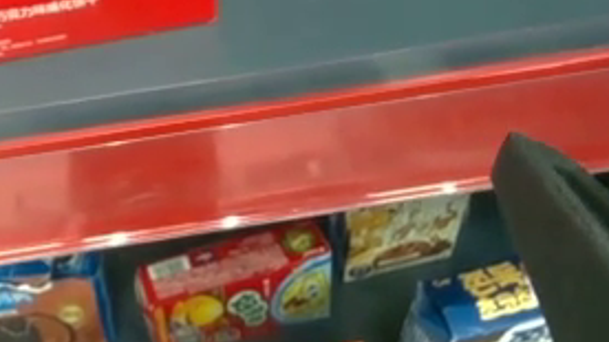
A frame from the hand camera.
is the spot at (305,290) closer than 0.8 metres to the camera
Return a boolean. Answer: True
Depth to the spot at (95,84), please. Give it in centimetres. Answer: 20 centimetres.
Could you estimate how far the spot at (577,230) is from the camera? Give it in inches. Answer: 4 inches.
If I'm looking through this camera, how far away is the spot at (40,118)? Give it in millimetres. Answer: 200 millimetres.
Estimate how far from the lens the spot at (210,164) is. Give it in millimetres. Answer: 210 millimetres.
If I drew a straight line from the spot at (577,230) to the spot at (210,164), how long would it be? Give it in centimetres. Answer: 12 centimetres.
